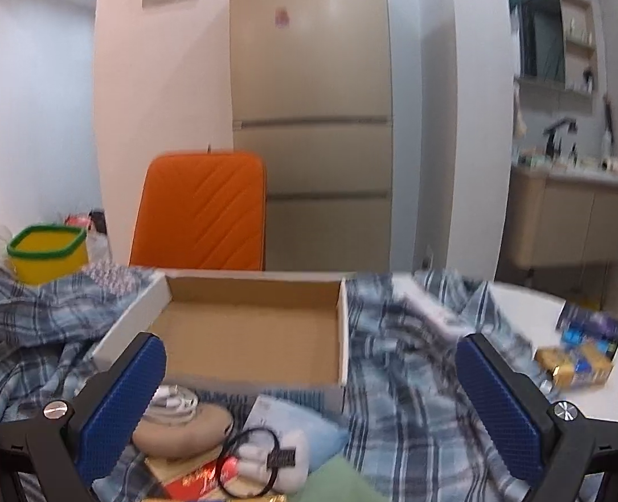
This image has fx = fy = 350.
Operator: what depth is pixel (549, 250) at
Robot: about 125.2 cm
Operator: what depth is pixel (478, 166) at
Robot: about 115.3 cm
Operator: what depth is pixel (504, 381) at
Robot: about 7.7 cm
